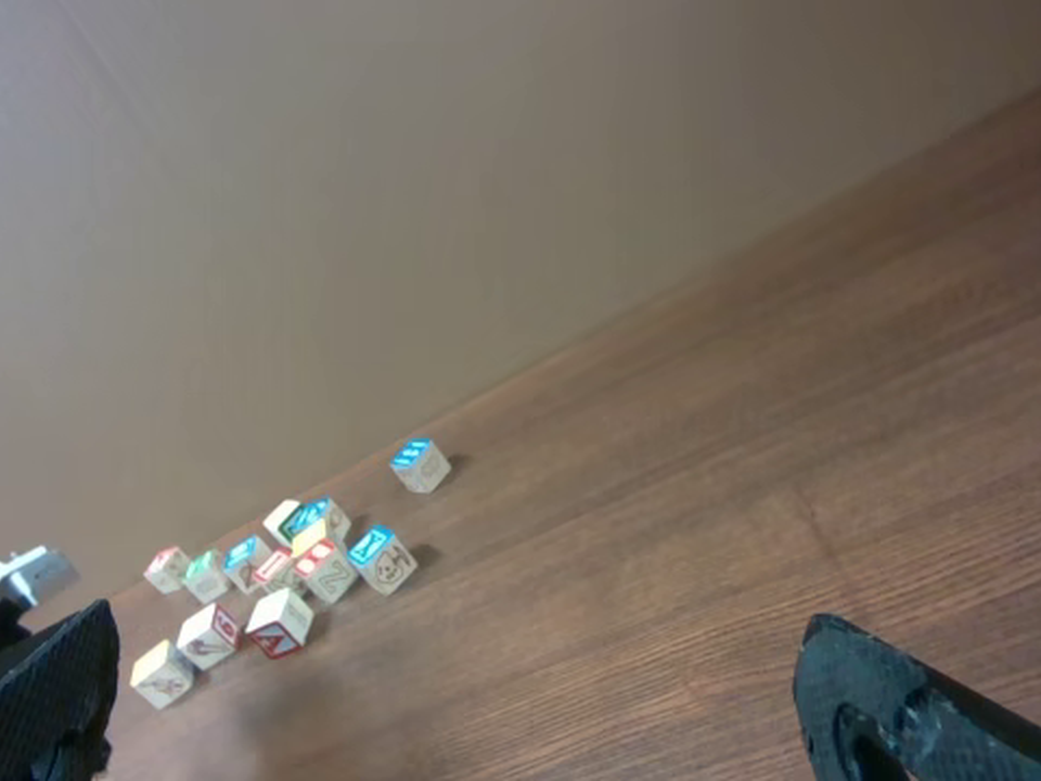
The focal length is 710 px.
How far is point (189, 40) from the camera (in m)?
0.53
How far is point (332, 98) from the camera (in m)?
0.54
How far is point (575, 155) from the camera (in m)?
0.56
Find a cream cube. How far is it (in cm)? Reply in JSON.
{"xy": [417, 463], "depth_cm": 54.5}
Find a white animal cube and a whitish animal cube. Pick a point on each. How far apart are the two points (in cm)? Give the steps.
White animal cube: pixel (163, 671), depth ≈ 50.5 cm
Whitish animal cube: pixel (207, 641), depth ≈ 51.3 cm
Offset across the image ≈ 3.5 cm
Depth offset = 51.3 - 50.5 = 0.8 cm
Total distance = sqrt(offset across the image^2 + depth offset^2) = sqrt(3.5^2 + 0.8^2) = 3.6 cm
